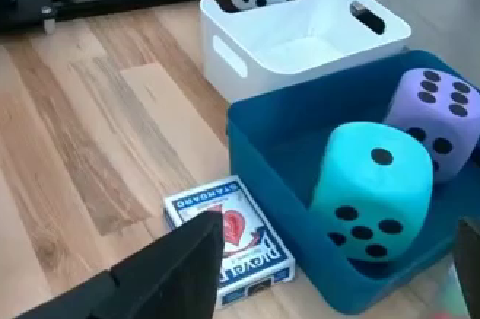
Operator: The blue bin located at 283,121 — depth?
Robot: 17.3 inches
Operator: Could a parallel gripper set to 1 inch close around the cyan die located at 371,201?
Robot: No
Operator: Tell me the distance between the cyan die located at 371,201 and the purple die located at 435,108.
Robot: 4.8 inches
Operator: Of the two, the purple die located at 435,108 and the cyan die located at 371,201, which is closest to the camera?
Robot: The cyan die
